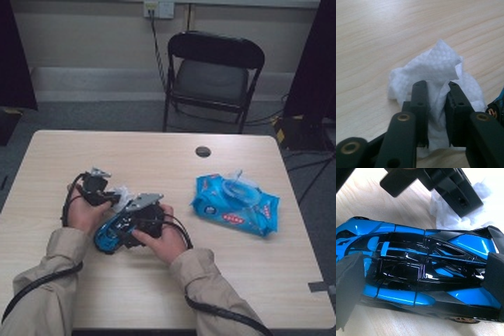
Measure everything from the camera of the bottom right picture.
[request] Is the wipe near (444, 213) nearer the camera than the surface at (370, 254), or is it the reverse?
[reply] the surface at (370, 254)
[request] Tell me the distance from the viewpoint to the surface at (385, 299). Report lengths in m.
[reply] 0.095 metres
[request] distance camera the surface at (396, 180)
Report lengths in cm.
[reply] 11.2 centimetres
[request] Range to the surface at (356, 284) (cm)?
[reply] 7.6 centimetres
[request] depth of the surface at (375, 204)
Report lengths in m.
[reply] 0.172 metres
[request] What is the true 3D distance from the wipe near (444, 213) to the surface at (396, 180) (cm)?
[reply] 6.0 centimetres
